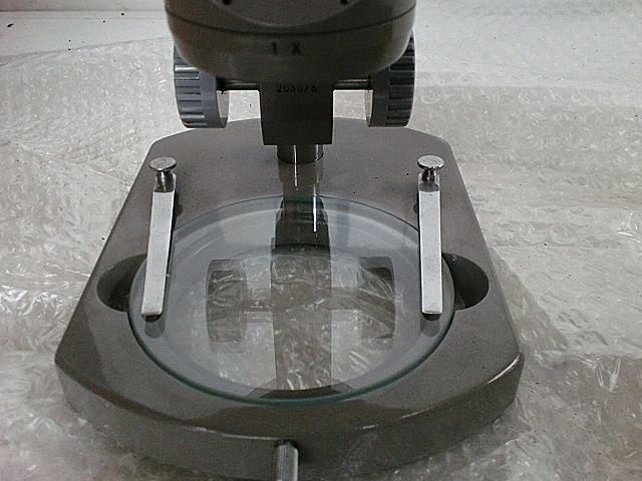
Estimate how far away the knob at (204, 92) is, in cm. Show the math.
Endpoints: (174, 46), (224, 127)
Actual size ≈ 3.4 cm
Apparent size = √((224 - 174)² + (127 - 46)²) = 95 px
Focal length ≈ 650 px
Depth = focal length · actual size / apparent size = 650 · 3.4 / 95 = 23.3 cm
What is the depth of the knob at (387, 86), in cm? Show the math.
Endpoints: (412, 34), (407, 125)
Actual size ≈ 3.2 cm
Apparent size = √((412 - 407)² + (125 - 34)²) = 91 px
Depth = focal length · actual size / apparent size = 650 · 3.2 / 91 = 22.9 cm
